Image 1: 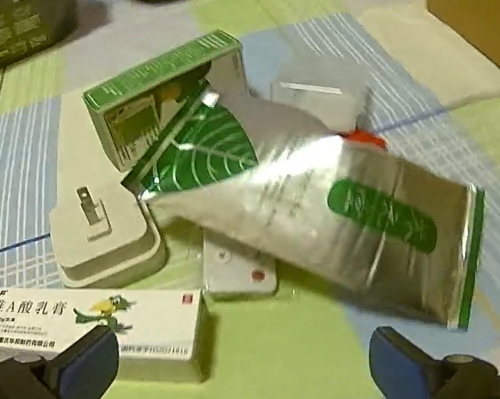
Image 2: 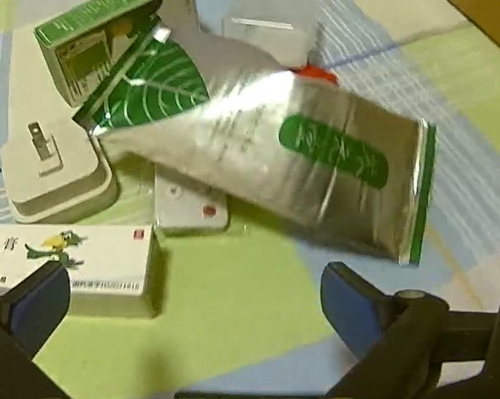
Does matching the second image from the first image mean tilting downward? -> yes
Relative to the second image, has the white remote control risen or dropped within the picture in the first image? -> dropped
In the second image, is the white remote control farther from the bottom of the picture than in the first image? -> yes
